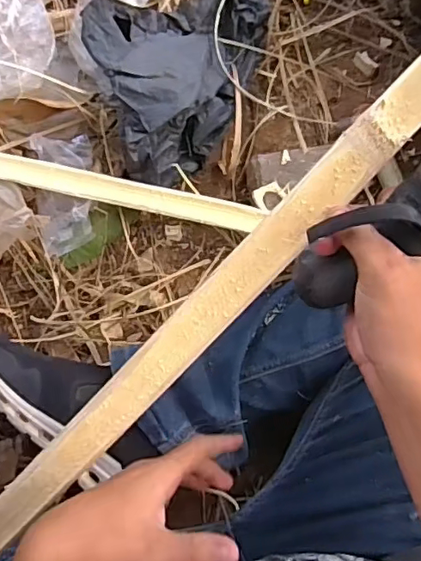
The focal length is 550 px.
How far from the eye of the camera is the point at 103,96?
64.7cm

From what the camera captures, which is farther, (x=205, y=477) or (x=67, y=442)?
(x=205, y=477)

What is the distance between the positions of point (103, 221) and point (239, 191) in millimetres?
165

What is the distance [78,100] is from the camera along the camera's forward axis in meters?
0.633

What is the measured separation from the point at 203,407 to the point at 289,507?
123 mm

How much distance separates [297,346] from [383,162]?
0.254m

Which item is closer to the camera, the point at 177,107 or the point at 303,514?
the point at 303,514

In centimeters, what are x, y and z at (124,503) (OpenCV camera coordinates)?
(-5.7, 14.8, 36.7)

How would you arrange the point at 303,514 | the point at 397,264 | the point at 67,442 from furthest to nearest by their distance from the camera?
1. the point at 303,514
2. the point at 67,442
3. the point at 397,264

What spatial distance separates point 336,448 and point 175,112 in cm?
37.9

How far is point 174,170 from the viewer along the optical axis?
63.0 centimetres

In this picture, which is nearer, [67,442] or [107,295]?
[67,442]

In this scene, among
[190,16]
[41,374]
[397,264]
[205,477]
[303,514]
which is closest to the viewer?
[397,264]

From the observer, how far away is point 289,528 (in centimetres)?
51.0

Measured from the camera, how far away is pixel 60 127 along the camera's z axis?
0.657 meters

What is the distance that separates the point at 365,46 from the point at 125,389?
21.28 inches

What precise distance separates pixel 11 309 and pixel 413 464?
1.561ft

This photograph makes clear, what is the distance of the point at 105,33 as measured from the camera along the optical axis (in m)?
0.601

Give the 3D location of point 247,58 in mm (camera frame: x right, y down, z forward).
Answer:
(43, -259, 637)

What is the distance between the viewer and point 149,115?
0.586 m

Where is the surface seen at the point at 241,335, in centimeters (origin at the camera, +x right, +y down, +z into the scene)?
(3.2, 5.7, 57.7)

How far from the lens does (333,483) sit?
0.500 m

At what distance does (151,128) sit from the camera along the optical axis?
1.927 ft
